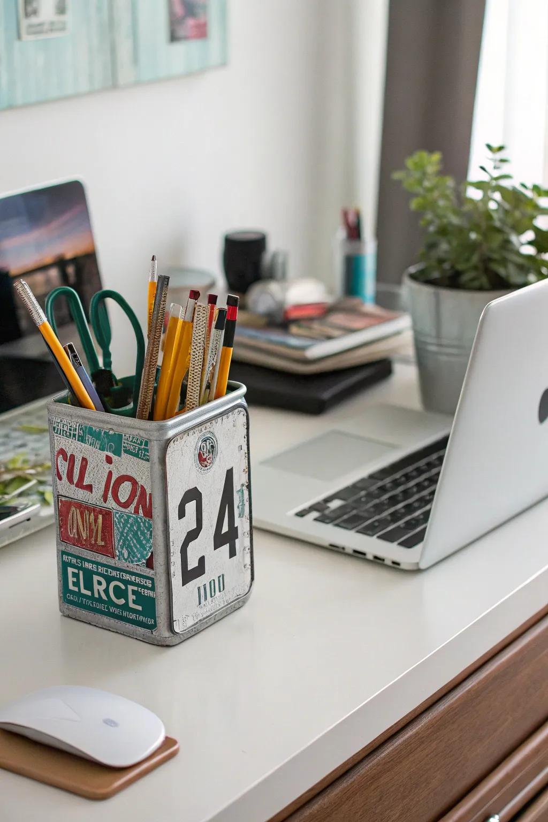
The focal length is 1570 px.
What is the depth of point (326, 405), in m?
1.08
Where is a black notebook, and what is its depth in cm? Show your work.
Location: (305, 386)
Opposite edges: (231, 379), (391, 372)
Apparent size = √((391 - 231)² + (379 - 372)²) = 160 px
Physical size ≈ 11.1 cm
Distance from the camera = focal length · physical size / apparent size = 1570 · 11.1 / 160 = 108.9 cm
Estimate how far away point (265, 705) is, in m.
0.74
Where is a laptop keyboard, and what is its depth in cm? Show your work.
Location: (387, 499)
Opposite edges: (296, 515), (438, 476)
Apparent size = √((438 - 296)² + (515 - 476)²) = 147 px
Physical size ≈ 8.6 cm
Distance from the camera = focal length · physical size / apparent size = 1570 · 8.6 / 147 = 91.9 cm
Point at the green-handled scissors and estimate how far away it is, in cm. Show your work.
Location: (102, 338)
Opposite edges: (66, 285), (136, 409)
Apparent size = √((136 - 66)² + (409 - 285)²) = 142 px
Physical size ≈ 7.4 cm
Distance from the camera = focal length · physical size / apparent size = 1570 · 7.4 / 142 = 81.8 cm
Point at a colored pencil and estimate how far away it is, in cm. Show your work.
Location: (152, 349)
Opposite edges: (142, 418), (164, 274)
Apparent size = √((164 - 142)² + (418 - 274)²) = 146 px
Physical size ≈ 7.2 cm
Distance from the camera = focal length · physical size / apparent size = 1570 · 7.2 / 146 = 77.4 cm
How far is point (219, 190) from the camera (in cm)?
124.9
